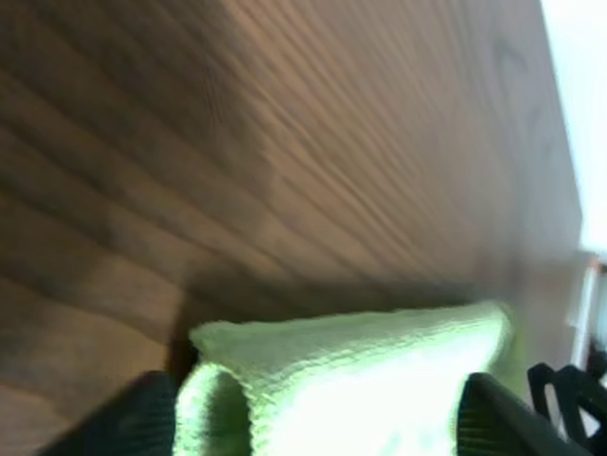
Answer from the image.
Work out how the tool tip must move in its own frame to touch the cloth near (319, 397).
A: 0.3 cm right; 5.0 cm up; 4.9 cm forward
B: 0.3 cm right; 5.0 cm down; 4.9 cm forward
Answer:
B: 0.3 cm right; 5.0 cm down; 4.9 cm forward
